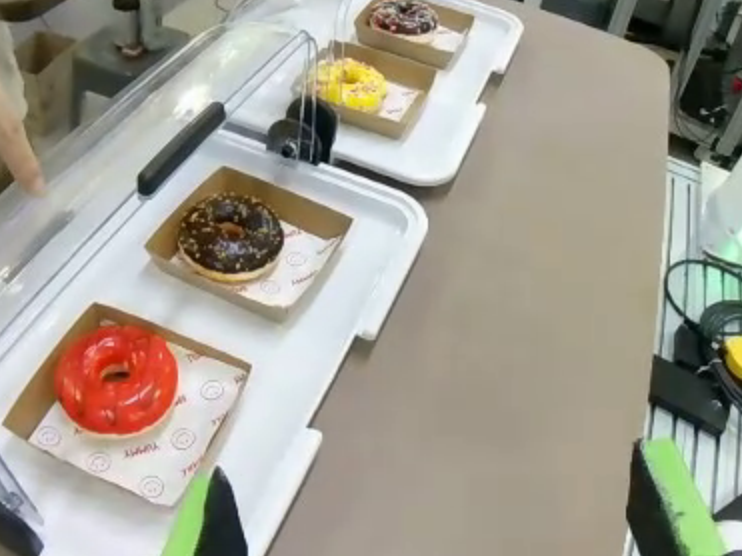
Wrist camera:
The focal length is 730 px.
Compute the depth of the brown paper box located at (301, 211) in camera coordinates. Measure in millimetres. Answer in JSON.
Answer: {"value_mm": 668}
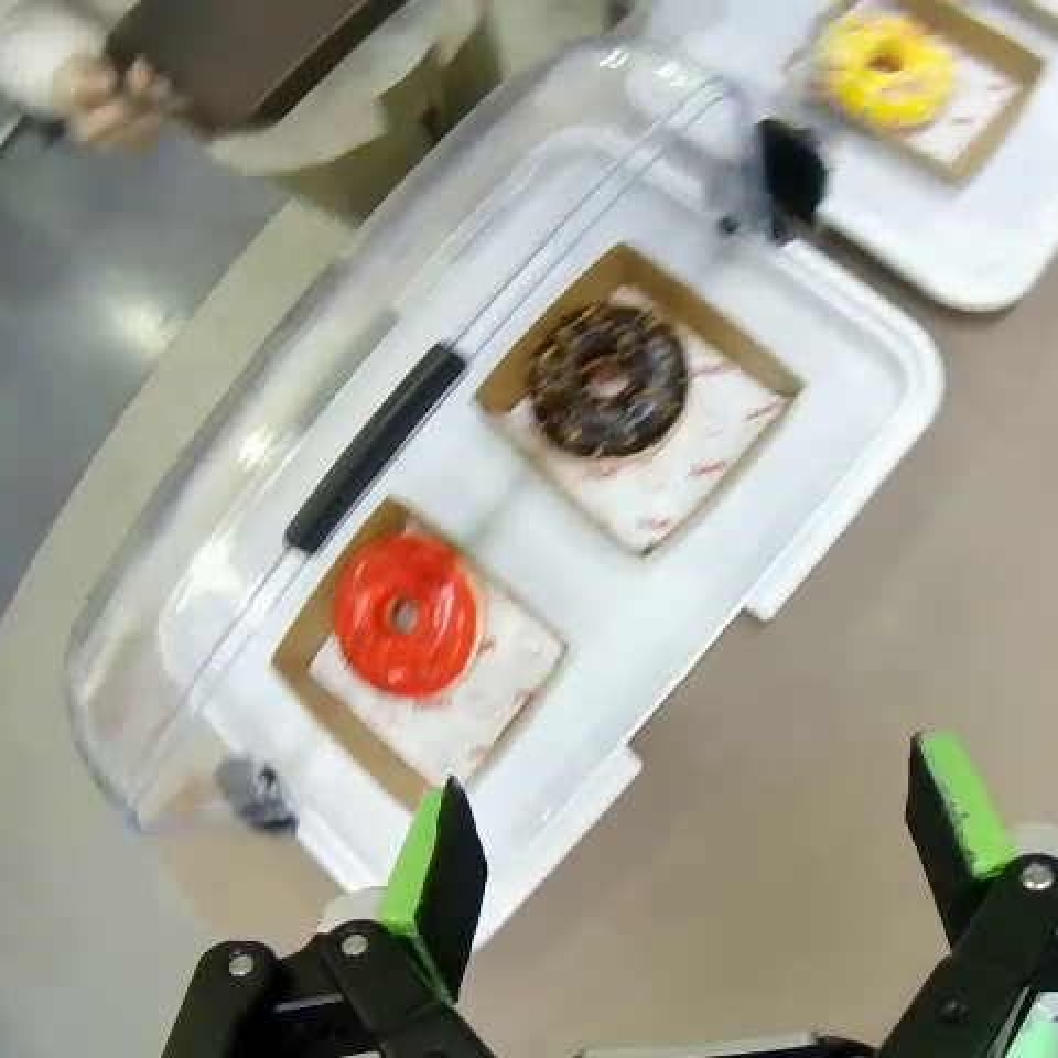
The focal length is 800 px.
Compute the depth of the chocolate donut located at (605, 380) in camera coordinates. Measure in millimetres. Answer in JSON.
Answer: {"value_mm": 440}
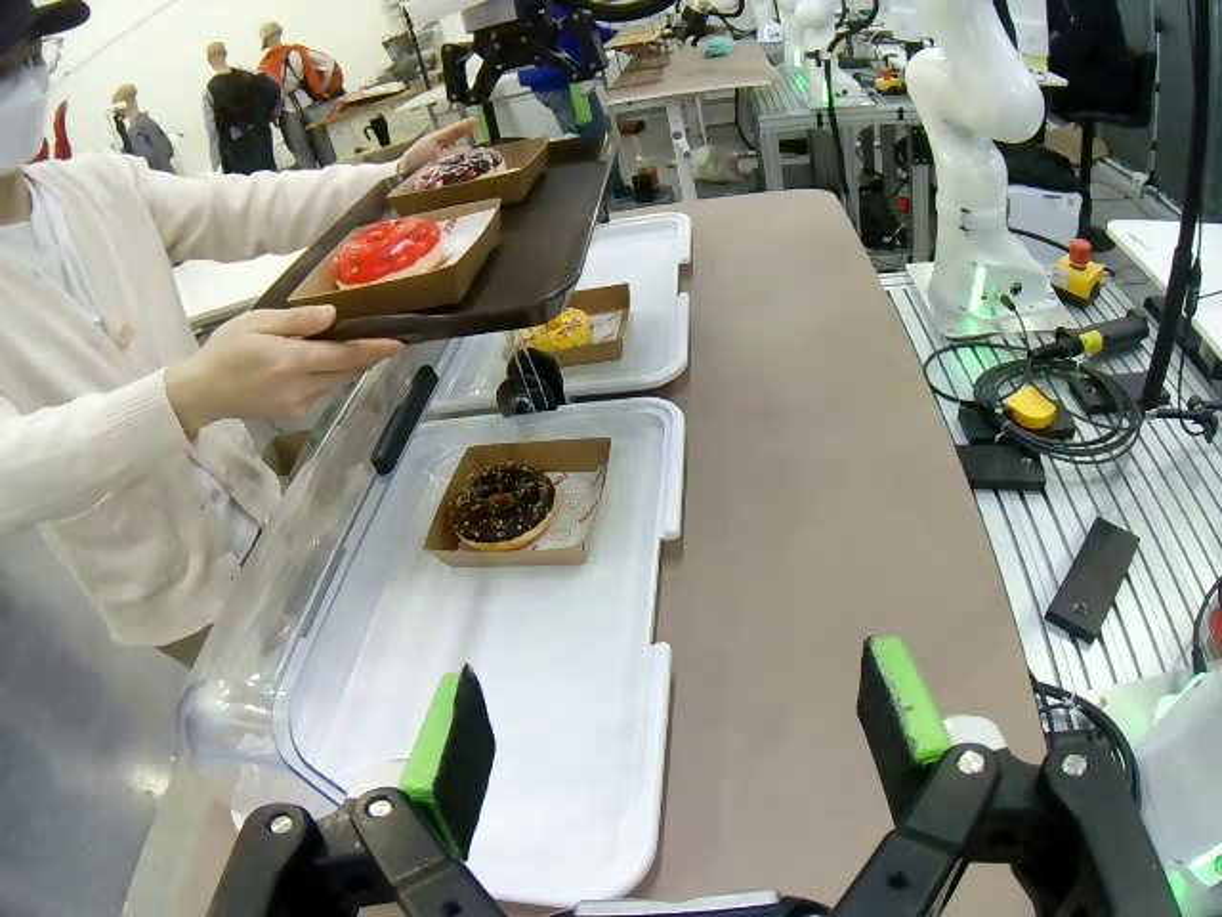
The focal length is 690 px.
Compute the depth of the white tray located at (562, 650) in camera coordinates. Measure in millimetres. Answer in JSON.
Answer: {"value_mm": 487}
